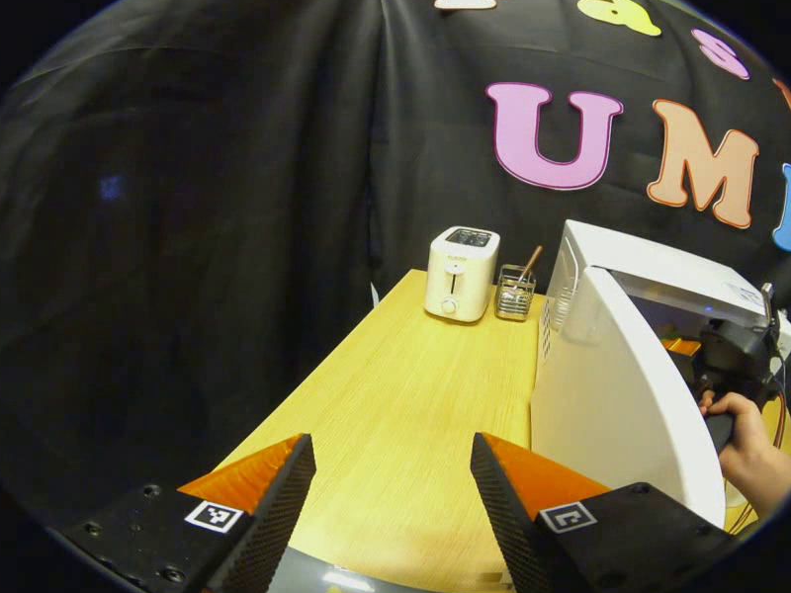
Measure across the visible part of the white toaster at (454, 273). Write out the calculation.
Physical size ≈ 13.1 cm
Edges: (428, 269), (492, 279)
Apparent size = sqrt((492 - 428)^2 + (279 - 269)^2) = 65 px
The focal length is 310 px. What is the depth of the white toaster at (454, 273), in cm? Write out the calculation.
Distance = focal length * physical size / apparent size = 310 * 13.1 / 65 = 62.5 cm
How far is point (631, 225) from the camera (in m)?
0.596
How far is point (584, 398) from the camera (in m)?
0.247
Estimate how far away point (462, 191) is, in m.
0.763
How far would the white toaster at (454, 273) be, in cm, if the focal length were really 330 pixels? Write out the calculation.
Distance = focal length * physical size / apparent size = 330 * 13.1 / 65 = 66.5 cm
